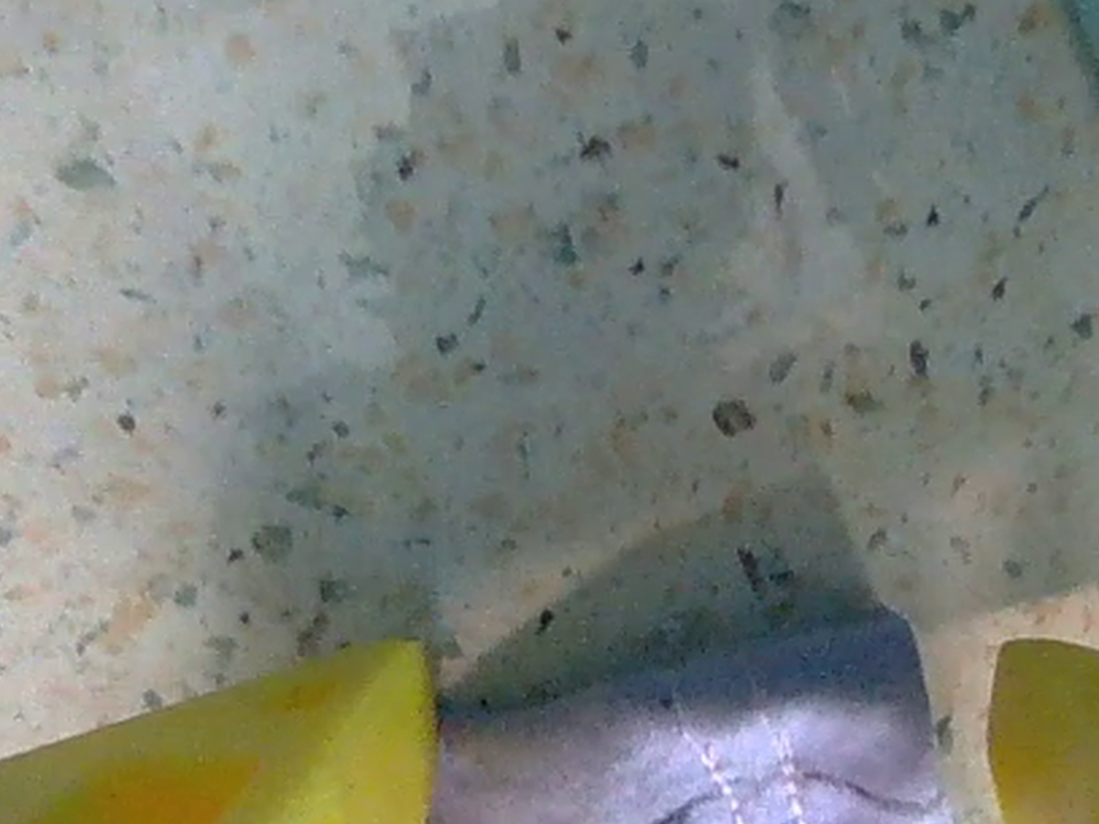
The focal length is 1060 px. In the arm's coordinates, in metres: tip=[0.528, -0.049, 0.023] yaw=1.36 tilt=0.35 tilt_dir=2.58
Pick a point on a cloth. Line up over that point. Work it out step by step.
Cloth: pixel (735, 795)
Spot straight below the gripper: (711, 692)
Gap right in the image ≈ 0.002 m
Gap up in the image ≈ -0.009 m
Image right, in the arm's axes = (cos(yaw), sin(yaw)) = (cos(1.36), sin(1.36)) = (0.209, 0.978)
Image up, in the arm's axes = (-sin(yaw), cos(yaw)) = (-0.978, 0.209)
Move = gap right * image right + gap up * image up = 0.002 * (0.209, 0.978) + (-0.009) * (-0.978, 0.209) = (0.009, 0.000) m
New position = tip + move = (0.528, -0.049) + (0.009, 0.000) = (0.537, -0.049) m
Distance to move = sqrt(0.009^2 + 0.000^2) = 0.009 m
Lined up before the move (within 0.02 m)? 0.009 < 0.02, so yes
